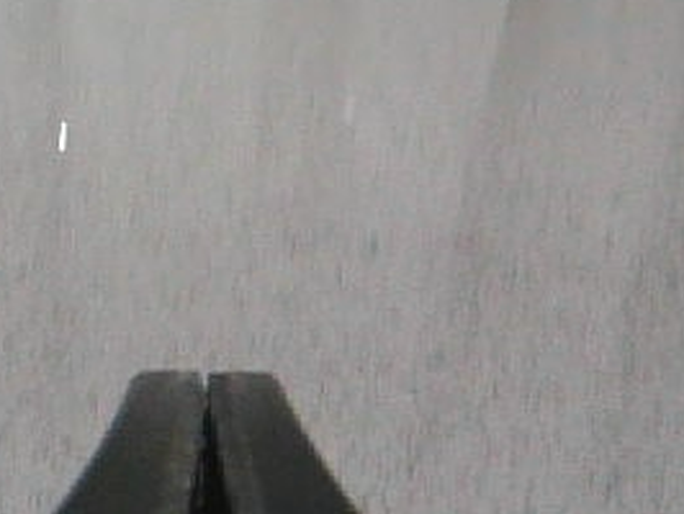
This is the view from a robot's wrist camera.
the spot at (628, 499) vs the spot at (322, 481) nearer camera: spot at (322, 481)
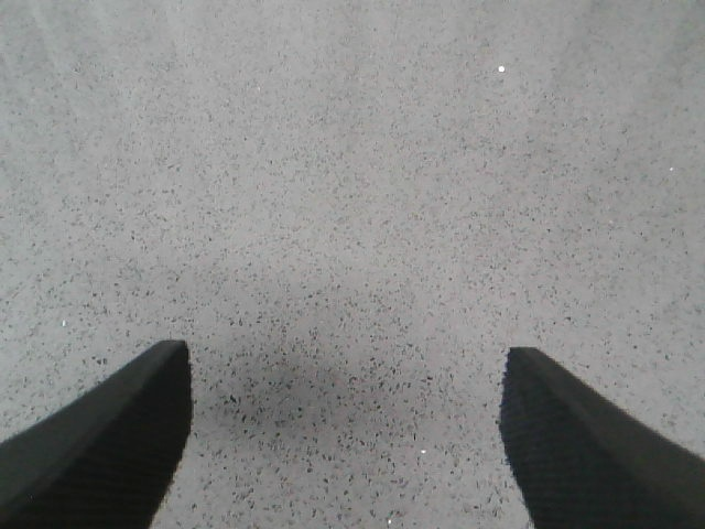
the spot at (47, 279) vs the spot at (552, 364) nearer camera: spot at (552, 364)
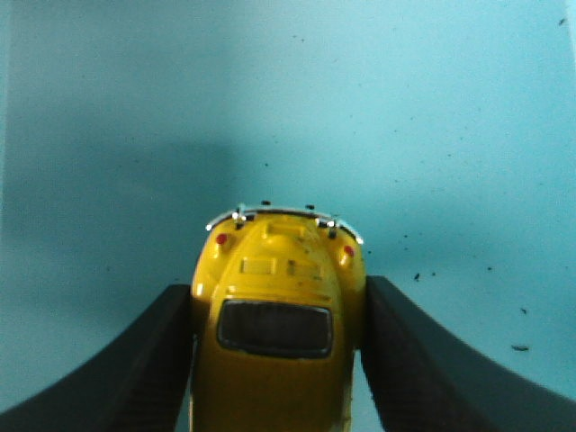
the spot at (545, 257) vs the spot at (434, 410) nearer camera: spot at (434, 410)
